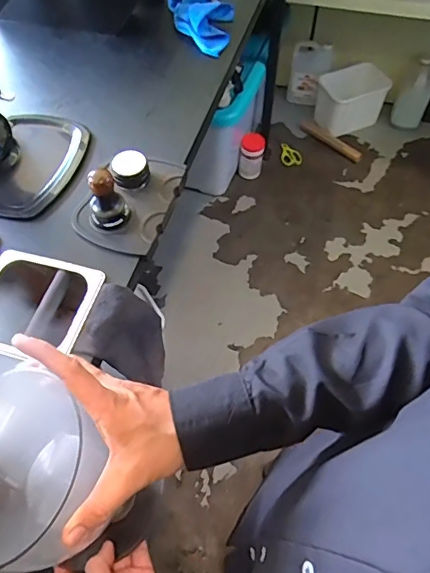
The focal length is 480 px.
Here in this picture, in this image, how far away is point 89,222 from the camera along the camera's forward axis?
30.11 inches

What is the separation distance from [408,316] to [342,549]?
189 mm

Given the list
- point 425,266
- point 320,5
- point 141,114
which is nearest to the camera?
point 141,114

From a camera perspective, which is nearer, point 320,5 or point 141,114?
point 141,114

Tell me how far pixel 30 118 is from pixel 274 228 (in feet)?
4.160

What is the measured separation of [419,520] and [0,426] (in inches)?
17.26

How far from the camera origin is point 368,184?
2131 millimetres

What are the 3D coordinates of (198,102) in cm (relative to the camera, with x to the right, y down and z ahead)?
(-3.4, -37.7, 95.1)

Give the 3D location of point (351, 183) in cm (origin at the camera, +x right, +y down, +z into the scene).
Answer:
(60.8, -46.0, 213.5)

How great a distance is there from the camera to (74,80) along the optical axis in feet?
3.110

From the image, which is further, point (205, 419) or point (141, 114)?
point (141, 114)

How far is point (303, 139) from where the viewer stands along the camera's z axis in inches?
89.72

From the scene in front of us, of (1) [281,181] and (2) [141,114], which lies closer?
(2) [141,114]

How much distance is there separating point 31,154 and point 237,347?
97.8 centimetres

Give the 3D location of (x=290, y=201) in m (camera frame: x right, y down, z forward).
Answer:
(0.323, -0.366, 2.054)

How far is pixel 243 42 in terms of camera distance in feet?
3.593

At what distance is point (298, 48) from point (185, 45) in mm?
1285

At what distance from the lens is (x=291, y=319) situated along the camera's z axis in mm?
1705

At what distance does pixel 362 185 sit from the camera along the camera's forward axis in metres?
2.135

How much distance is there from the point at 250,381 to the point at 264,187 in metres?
1.764

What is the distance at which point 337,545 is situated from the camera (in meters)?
0.314

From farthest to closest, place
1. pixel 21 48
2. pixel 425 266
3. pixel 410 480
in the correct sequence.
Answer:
pixel 425 266
pixel 21 48
pixel 410 480

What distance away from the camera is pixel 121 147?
2.836ft
